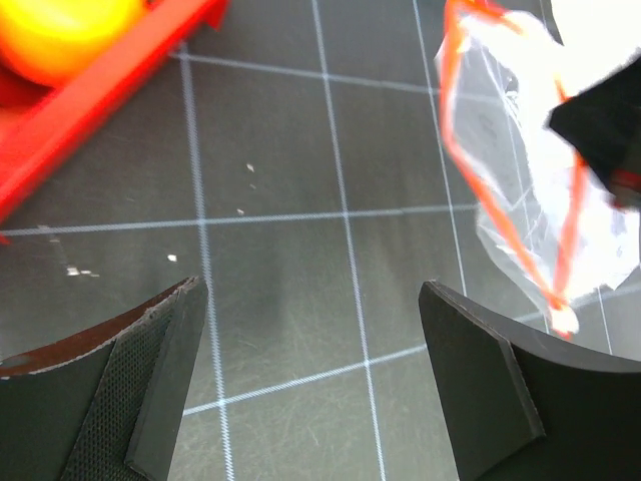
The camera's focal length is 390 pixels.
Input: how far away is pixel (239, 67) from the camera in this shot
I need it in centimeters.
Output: 27
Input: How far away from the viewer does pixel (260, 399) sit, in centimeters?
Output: 24
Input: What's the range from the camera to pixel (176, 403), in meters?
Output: 0.12
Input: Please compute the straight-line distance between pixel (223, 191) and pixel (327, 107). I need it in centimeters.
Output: 11
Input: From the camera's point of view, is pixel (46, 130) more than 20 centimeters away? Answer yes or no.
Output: no
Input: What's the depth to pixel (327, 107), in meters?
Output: 0.29
